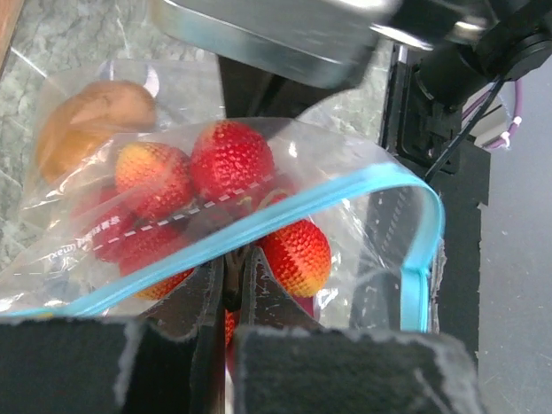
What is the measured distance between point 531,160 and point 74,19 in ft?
1.61

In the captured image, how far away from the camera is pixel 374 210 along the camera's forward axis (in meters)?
0.35

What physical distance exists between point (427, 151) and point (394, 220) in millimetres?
85

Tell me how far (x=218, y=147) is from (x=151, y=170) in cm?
3.3

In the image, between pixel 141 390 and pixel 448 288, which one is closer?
pixel 141 390

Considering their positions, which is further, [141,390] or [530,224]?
[530,224]

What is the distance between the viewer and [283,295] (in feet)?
0.30

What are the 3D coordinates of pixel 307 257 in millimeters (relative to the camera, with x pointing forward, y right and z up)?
(155, 12, -20)

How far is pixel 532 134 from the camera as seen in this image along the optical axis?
18.23 inches

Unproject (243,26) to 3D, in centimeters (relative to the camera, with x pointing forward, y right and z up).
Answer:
(7.1, -0.6, 3.4)

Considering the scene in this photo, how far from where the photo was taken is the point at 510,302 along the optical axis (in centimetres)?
37.2

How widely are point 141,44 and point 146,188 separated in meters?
0.22

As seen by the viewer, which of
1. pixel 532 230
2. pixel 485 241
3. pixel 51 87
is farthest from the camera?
pixel 532 230

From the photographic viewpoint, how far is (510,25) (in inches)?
11.84

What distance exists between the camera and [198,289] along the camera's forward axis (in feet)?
0.31

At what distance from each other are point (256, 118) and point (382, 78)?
0.943ft

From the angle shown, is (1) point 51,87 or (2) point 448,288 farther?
(2) point 448,288

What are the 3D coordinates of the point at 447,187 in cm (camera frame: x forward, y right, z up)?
(38.9, 17.0, 1.9)

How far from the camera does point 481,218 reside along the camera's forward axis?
1.289 feet

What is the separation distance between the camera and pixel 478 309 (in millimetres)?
355

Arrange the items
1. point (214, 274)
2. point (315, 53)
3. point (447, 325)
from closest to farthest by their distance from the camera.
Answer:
point (315, 53)
point (214, 274)
point (447, 325)

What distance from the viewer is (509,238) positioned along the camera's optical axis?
0.40 metres

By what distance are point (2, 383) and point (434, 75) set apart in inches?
16.86
